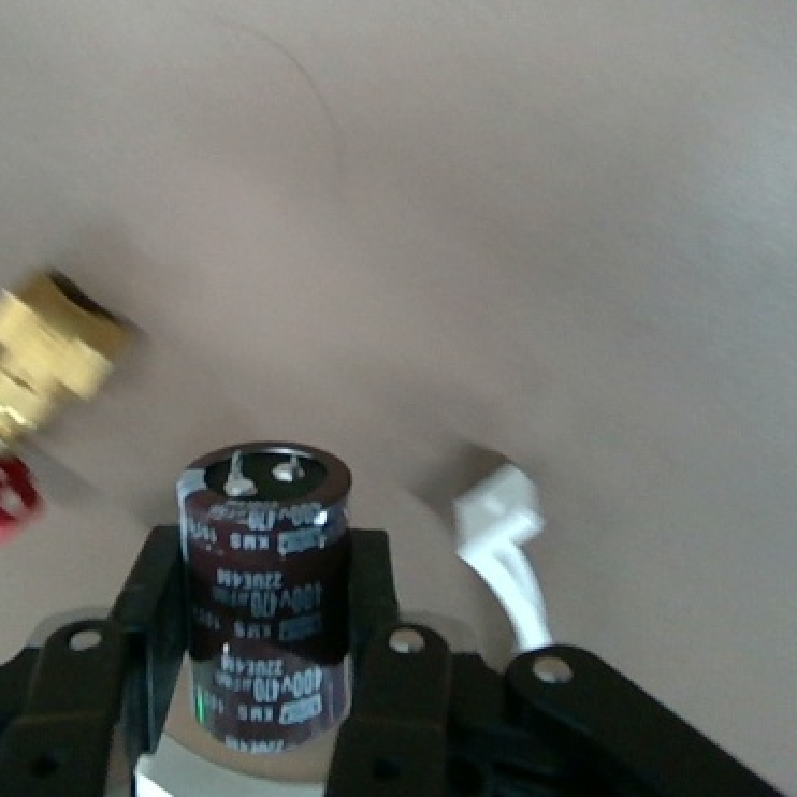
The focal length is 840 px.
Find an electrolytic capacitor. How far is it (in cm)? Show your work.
Position in the image: (267, 593)
Opposite edges: (264, 443), (264, 752)
Span in the image = 752 − 443 = 309 px
Real span ≈ 5.2 cm
Distance from the camera = focal length × real span ÷ span in the image = 840 × 5.2 ÷ 309 = 14.1 cm
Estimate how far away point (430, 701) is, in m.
0.10
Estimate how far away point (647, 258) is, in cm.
24.2
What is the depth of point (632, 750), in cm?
9.4
